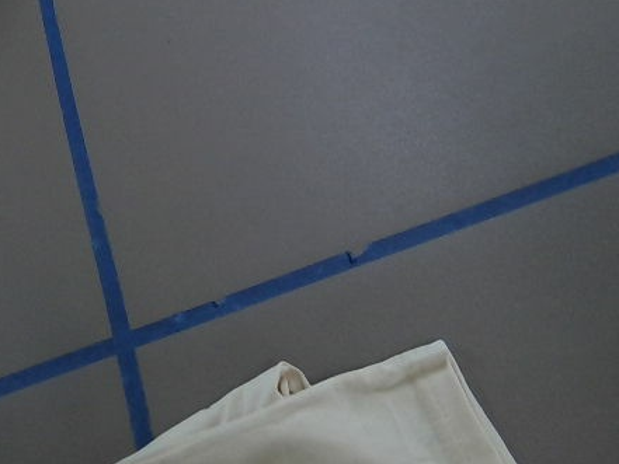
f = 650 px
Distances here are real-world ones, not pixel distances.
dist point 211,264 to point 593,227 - 194 millimeters.
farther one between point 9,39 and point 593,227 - Point 9,39.
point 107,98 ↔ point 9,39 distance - 100 millimeters.
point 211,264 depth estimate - 347 millimeters.
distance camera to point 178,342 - 330 millimeters.
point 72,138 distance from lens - 396 millimeters.
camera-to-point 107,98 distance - 406 millimeters.
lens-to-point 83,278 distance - 353 millimeters.
